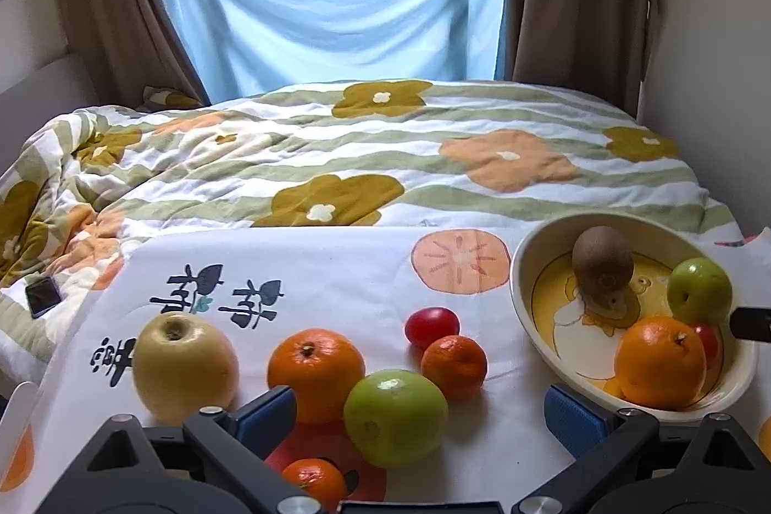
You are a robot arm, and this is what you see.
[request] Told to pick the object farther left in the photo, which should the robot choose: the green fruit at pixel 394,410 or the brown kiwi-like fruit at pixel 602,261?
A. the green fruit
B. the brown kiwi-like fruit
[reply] A.
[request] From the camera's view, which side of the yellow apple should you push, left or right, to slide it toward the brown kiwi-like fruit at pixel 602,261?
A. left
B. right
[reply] A.
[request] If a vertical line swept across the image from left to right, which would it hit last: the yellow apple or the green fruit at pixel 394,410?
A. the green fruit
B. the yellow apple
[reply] A.
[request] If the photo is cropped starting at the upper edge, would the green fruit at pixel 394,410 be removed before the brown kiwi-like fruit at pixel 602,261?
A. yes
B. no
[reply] B.
